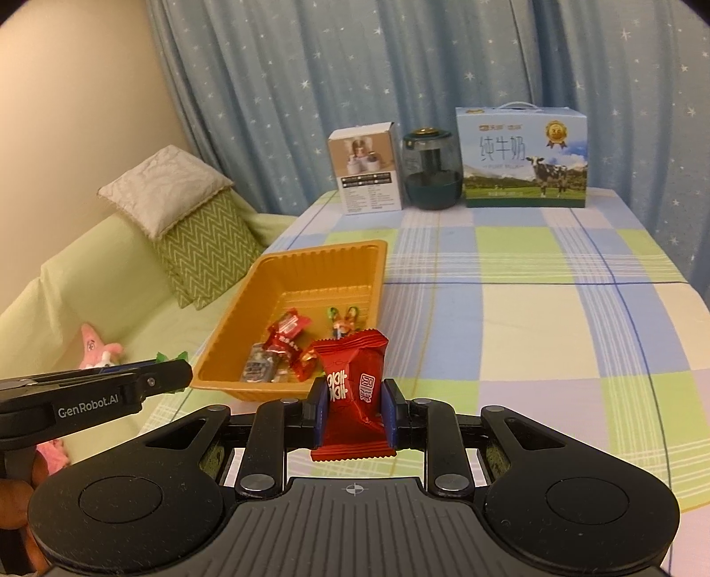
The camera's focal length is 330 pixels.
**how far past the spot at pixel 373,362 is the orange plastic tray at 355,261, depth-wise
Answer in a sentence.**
Depth-wise, the orange plastic tray at 355,261 exceeds the spot at pixel 373,362 by 363 millimetres.

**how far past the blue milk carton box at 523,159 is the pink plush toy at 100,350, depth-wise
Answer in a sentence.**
Depth-wise, the pink plush toy at 100,350 exceeds the blue milk carton box at 523,159 by 443 millimetres.

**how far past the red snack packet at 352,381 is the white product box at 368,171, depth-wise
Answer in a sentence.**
Depth-wise, the white product box at 368,171 exceeds the red snack packet at 352,381 by 533 millimetres.

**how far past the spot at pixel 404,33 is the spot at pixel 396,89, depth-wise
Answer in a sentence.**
Depth-wise, the spot at pixel 396,89 exceeds the spot at pixel 404,33 by 141 millimetres.

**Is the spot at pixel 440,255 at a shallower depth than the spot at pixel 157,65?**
yes

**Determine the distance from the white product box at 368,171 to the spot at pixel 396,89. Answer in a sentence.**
Measured point to point, the white product box at 368,171 and the spot at pixel 396,89 are 391 millimetres apart.

